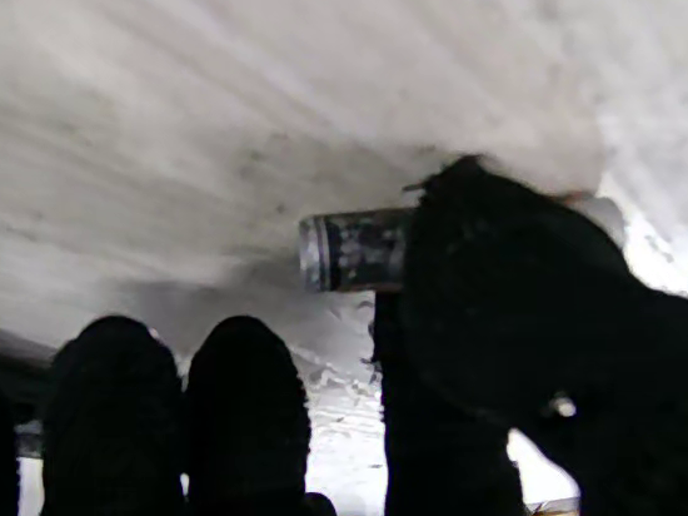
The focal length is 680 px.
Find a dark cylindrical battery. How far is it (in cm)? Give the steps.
Pixel: (353, 251)
Endpoints: (355, 212), (357, 292)
Size in pixels = √((357 - 355)² + (292 - 212)²) = 80 px
Physical size ≈ 1.0 cm
Depth = focal length · physical size / size in pixels = 680 · 1.0 / 80 = 8.5 cm
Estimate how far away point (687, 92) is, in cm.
7.3
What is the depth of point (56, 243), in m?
0.091
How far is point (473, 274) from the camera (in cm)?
6.9
